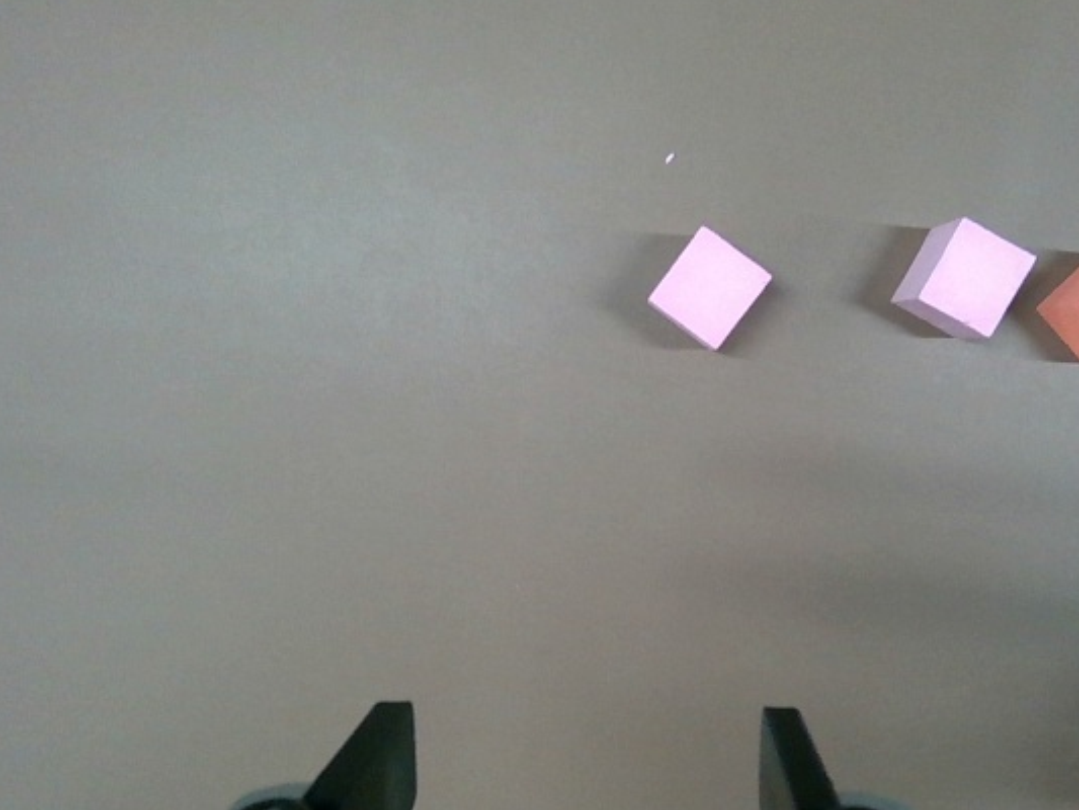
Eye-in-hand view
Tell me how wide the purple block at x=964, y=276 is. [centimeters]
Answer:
I'd put it at 7.5 cm.
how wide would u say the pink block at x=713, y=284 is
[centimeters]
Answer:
Around 6.0 cm across.
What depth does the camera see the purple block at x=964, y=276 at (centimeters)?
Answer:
About 54.2 cm from the camera.
